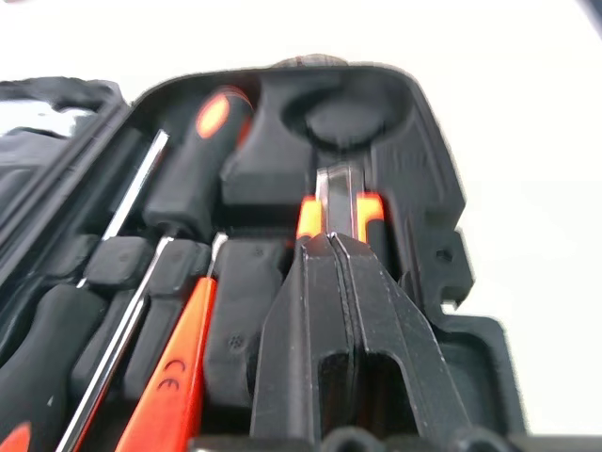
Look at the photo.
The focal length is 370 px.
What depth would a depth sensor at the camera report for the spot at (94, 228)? 14.4 cm
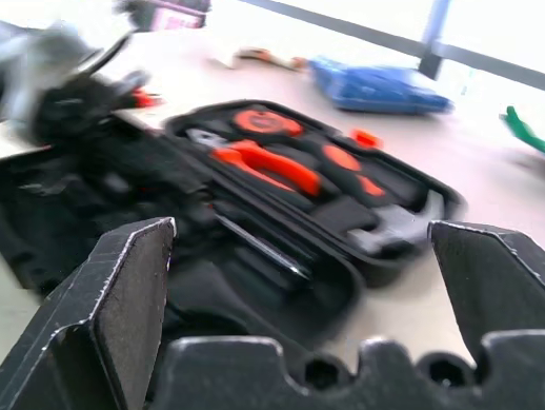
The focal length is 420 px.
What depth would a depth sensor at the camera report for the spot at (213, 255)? 25.3 cm
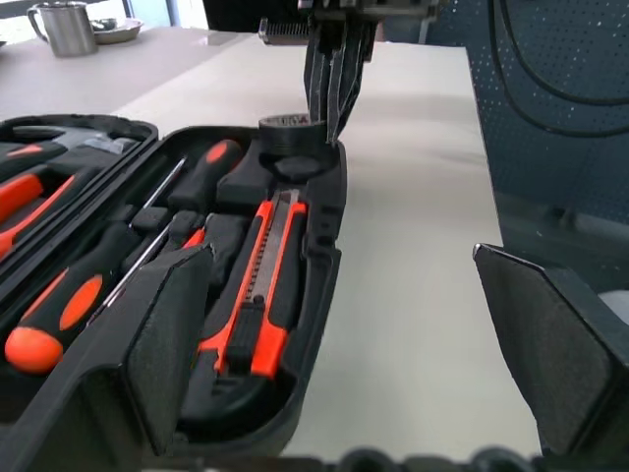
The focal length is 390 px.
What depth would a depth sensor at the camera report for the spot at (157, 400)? 6.8 cm
